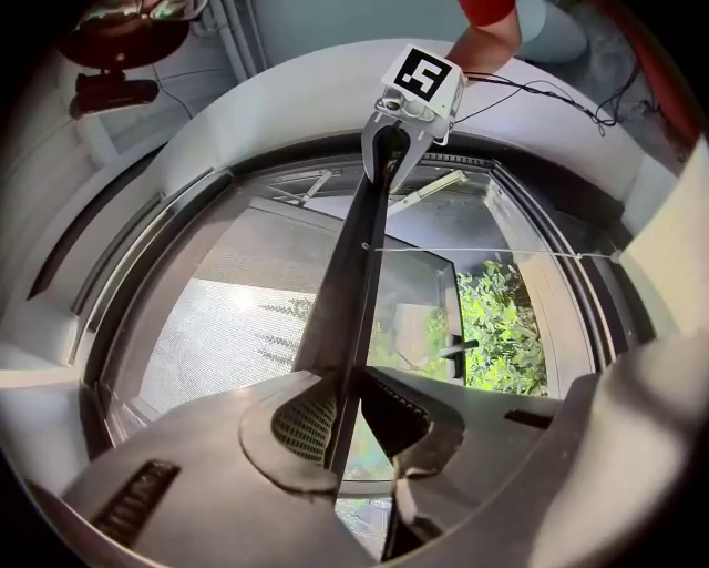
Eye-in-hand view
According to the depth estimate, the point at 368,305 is 4.9 in from the camera.
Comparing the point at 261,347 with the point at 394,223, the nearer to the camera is the point at 261,347.
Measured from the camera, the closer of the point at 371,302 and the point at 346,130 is the point at 371,302.
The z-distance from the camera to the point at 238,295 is 14.2 in.
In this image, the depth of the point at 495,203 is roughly 13.1 in.
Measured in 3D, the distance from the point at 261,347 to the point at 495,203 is 26.2 in.
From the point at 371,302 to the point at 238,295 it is 14.8 in.
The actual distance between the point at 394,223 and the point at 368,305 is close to 18.6 in.
